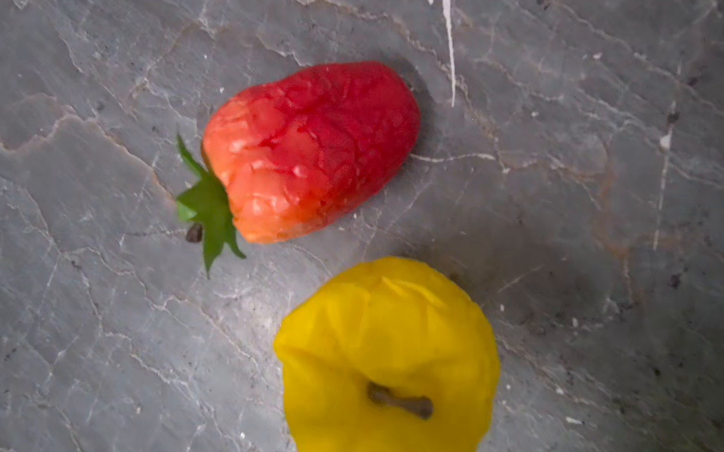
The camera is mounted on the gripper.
Q1. how far away is the surface at (379, 309) from the camera in this shot
Reply in plain English.
A1. The surface at (379, 309) appears at a camera distance of 0.104 m.

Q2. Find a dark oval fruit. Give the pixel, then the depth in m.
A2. I can't answer that: there isn't a dark oval fruit in the photo.

Q3. What's the z-distance of the red fruit from the camera? Reply in plain English.
A3. Along the camera's viewing axis, the red fruit is 0.126 m out.

Q4. Give a pixel on a bumpy yellow fruit, and its distance along the optical axis in m.
A4. (386, 380), 0.103 m

